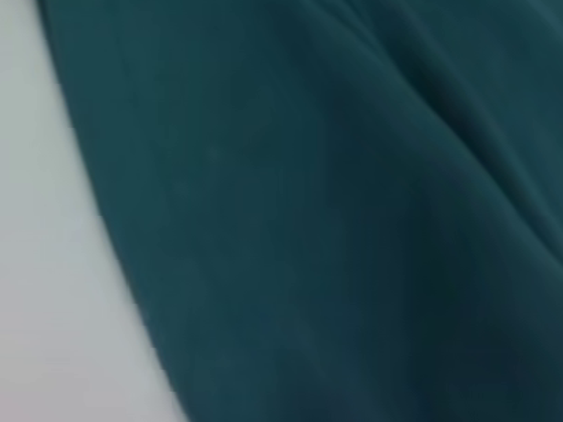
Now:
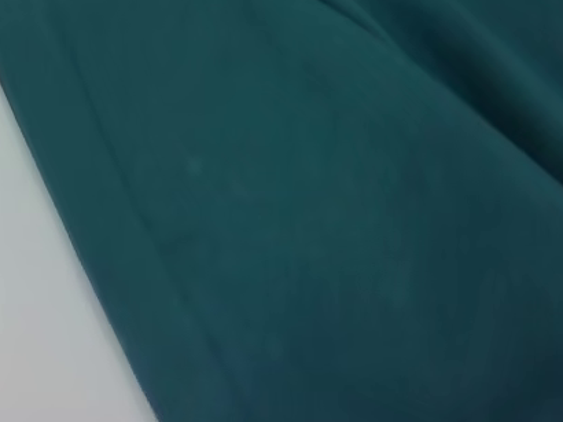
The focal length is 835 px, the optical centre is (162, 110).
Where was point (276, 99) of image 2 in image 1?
[302, 105]
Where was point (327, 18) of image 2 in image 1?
[354, 45]
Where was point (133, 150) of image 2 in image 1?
[170, 118]
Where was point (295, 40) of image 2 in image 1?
[324, 58]
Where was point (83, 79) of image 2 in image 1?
[129, 41]
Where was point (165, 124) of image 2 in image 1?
[201, 102]
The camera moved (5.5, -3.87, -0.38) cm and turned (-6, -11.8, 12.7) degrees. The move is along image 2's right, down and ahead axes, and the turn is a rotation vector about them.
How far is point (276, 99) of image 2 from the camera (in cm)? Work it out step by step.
Same point in image 1: (302, 105)
Lens distortion: small
With the camera's turn undone = (302, 105) rotated by (6, 11.8, -12.7) degrees = (474, -38)
Parallax in x = 474 − 276 = 198 px
Pixels from centre = 474 − 162 = 312 px
Depth = (focal length × move right − pixels from centre × move ahead) ÷ parallax = (835 × 5.5 − 312 × (-0.38)) ÷ 198 = (4592.5 − (-118.56)) ÷ 198 = 4711.06 ÷ 198 = 23.8 cm
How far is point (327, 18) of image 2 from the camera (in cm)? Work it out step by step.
Same point in image 1: (354, 45)
Lens distortion: small
With the camera's turn undone = (354, 45) rotated by (6, 11.8, -12.7) degrees = (519, -116)
Parallax in x = 519 − 327 = 192 px
Pixels from centre = 519 − 162 = 357 px
Depth = (focal length × move right − pixels from centre × move ahead) ÷ parallax = (835 × 5.5 − 357 × (-0.38)) ÷ 192 = (4592.5 − (-135.66)) ÷ 192 = 4728.16 ÷ 192 = 24.6 cm
